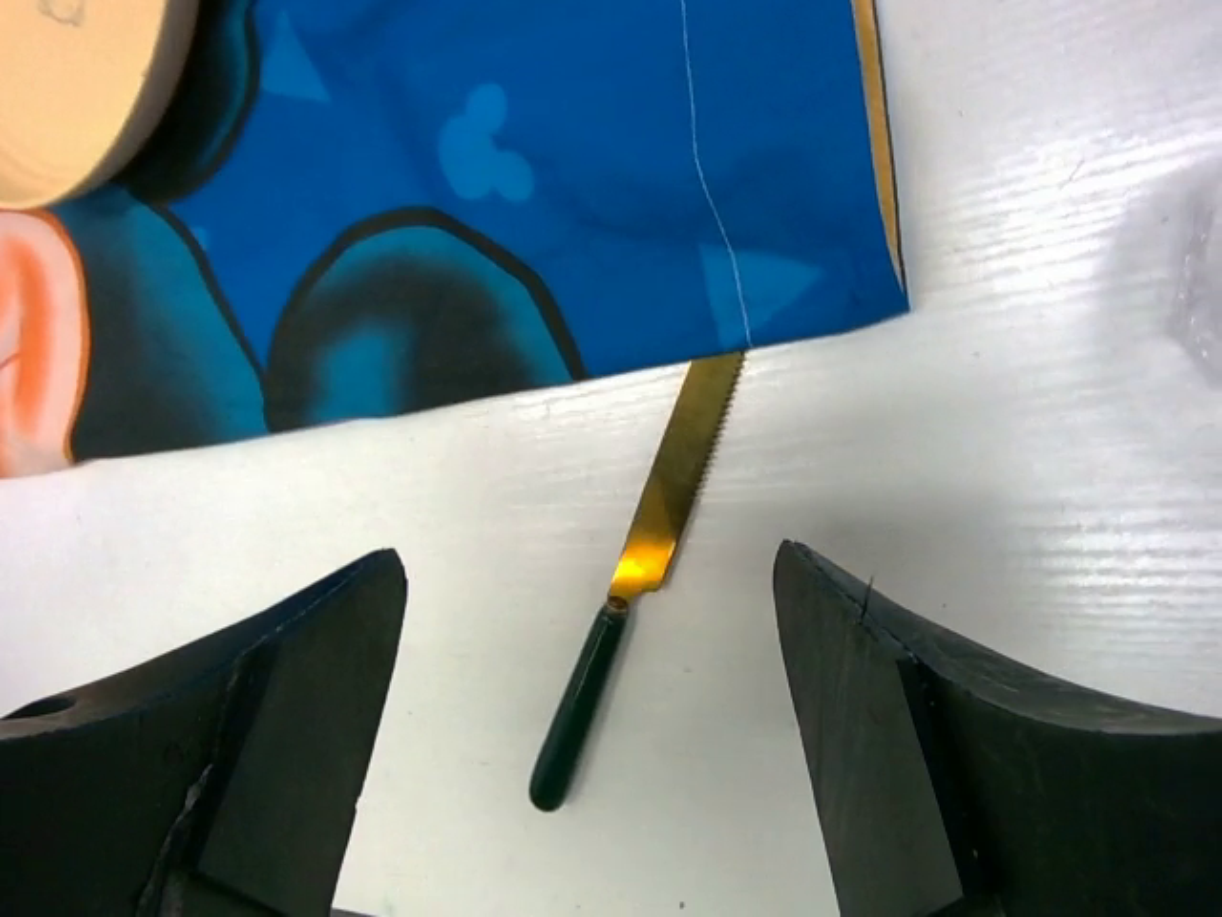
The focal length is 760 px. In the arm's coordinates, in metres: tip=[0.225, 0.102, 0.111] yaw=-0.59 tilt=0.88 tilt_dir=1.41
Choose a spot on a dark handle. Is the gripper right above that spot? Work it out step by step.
Dark handle: pixel (575, 715)
Going straight down, the gripper lands at: (728, 501)
Offset right in the image ≈ -0.051 m
Offset up in the image ≈ -0.074 m
Image right, in the arm's axes = (cos(yaw), sin(yaw)) = (cos(-0.59), sin(-0.59)) = (0.831, -0.556)
Image up, in the arm's axes = (-sin(yaw), cos(yaw)) = (0.556, 0.831)
Move = offset right × image right + offset up × image up = -0.051 × (0.831, -0.556) + (-0.074) × (0.556, 0.831) = (-0.084, -0.033) m
Target = tip + move = (0.225, 0.102) + (-0.084, -0.033) = (0.141, 0.069) m
Length of the move = √((-0.084)² + (-0.033)²) = 0.090 m
Lined up (within 0.02 m)? 0.090 ≥ 0.02, so no
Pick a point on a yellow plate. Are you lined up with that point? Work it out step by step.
Yellow plate: pixel (90, 67)
Going straight down, the gripper lands at: (728, 501)
Offset right in the image ≈ -0.268 m
Offset up in the image ≈ 0.171 m
Image right, in the arm's axes = (cos(yaw), sin(yaw)) = (cos(-0.59), sin(-0.59)) = (0.831, -0.556)
Image up, in the arm's axes = (-sin(yaw), cos(yaw)) = (0.556, 0.831)
Move = offset right × image right + offset up × image up = -0.268 × (0.831, -0.556) + 0.171 × (0.556, 0.831) = (-0.128, 0.291) m
Target = tip + move = (0.225, 0.102) + (-0.128, 0.291) = (0.097, 0.393) m
Length of the move = √((-0.128)² + 0.291²) = 0.318 m
Lined up (within 0.02 m)? 0.318 ≥ 0.02, so no
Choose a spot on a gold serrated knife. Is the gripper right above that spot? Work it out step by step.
Gold serrated knife: pixel (690, 440)
Going straight down, the gripper lands at: (728, 501)
Offset right in the image ≈ -0.011 m
Offset up in the image ≈ 0.018 m
Image right, in the arm's axes = (cos(yaw), sin(yaw)) = (cos(-0.59), sin(-0.59)) = (0.831, -0.556)
Image up, in the arm's axes = (-sin(yaw), cos(yaw)) = (0.556, 0.831)
Move = offset right × image right + offset up × image up = -0.011 × (0.831, -0.556) + 0.018 × (0.556, 0.831) = (0.001, 0.021) m
Target = tip + move = (0.225, 0.102) + (0.001, 0.021) = (0.226, 0.123) m
Length of the move = √(0.001² + 0.021²) = 0.021 m
Lined up (within 0.02 m)? 0.021 ≥ 0.02, so no
